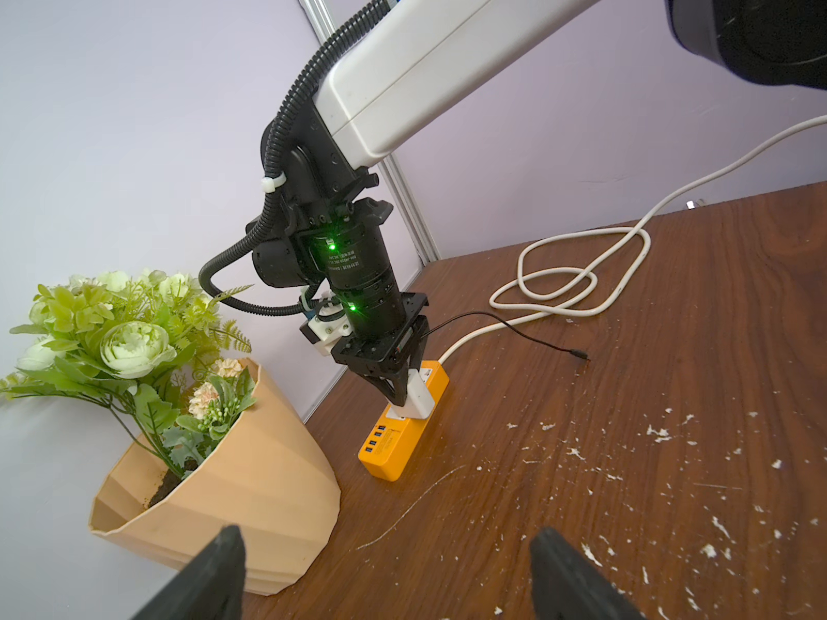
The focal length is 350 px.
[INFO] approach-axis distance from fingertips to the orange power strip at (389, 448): 10 inches
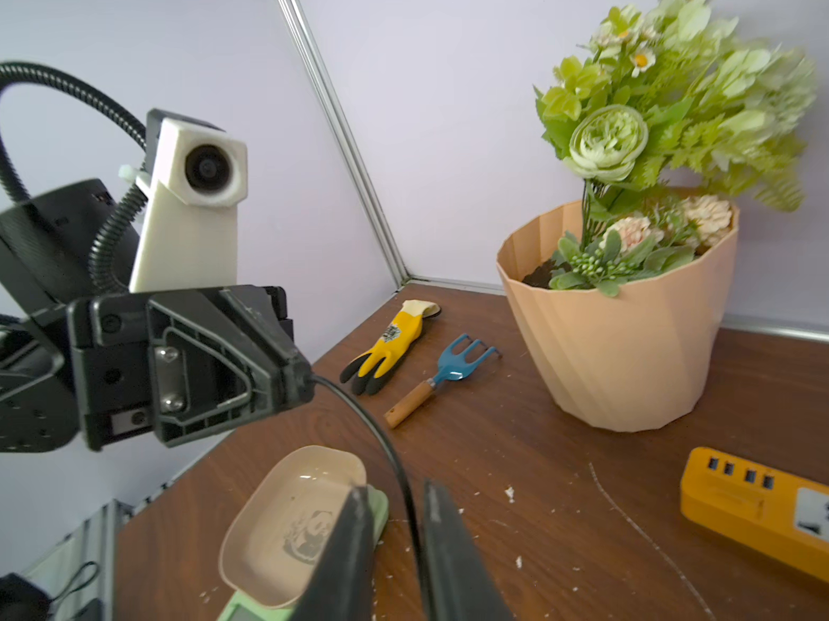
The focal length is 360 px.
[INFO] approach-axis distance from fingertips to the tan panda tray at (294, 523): 8 inches
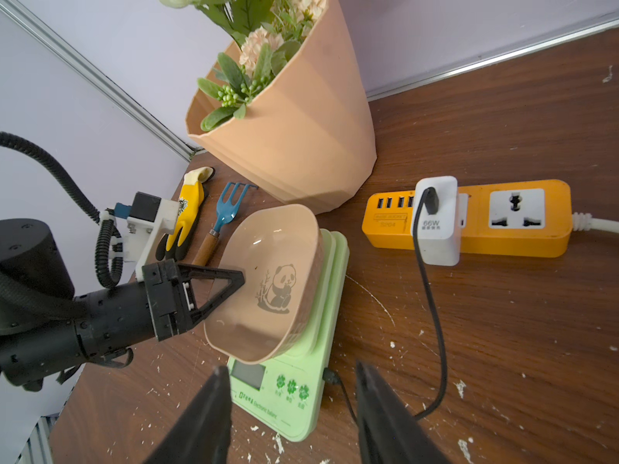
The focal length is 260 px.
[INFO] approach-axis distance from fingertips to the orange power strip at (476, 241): 5 inches
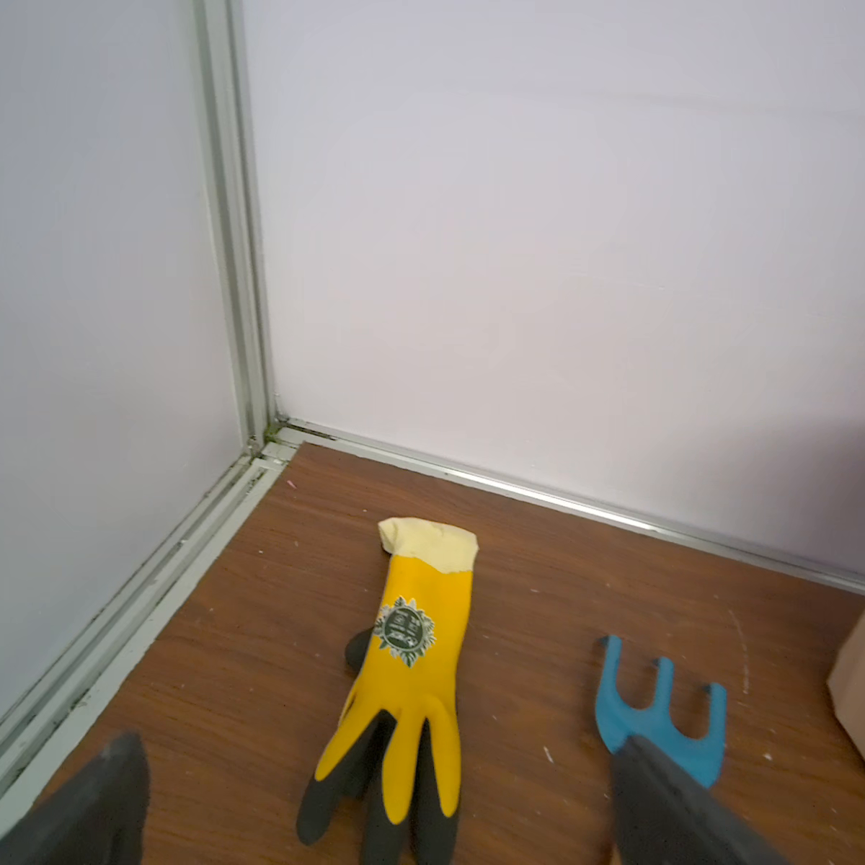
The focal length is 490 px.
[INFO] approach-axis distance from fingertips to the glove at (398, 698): 5 inches
